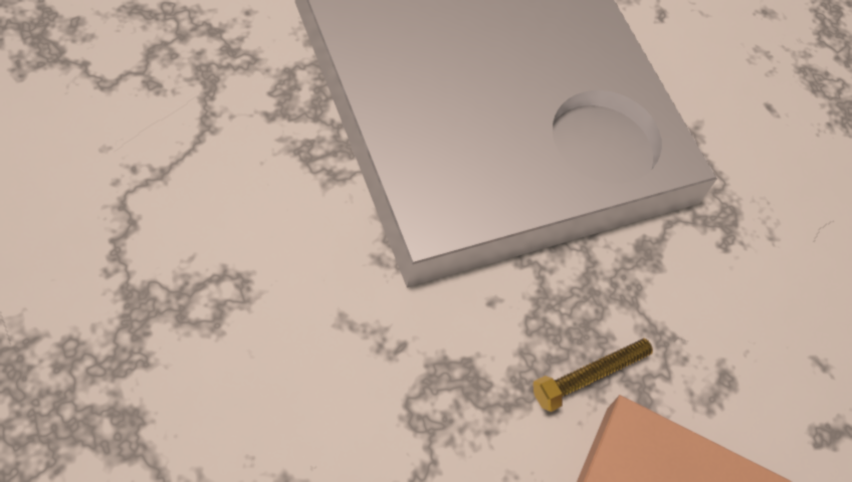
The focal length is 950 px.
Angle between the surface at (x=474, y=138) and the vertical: 90 degrees
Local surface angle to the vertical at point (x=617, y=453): 90 degrees
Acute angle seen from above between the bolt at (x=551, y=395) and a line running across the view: 27 degrees
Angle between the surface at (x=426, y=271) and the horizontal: 90 degrees
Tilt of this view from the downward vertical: 29 degrees
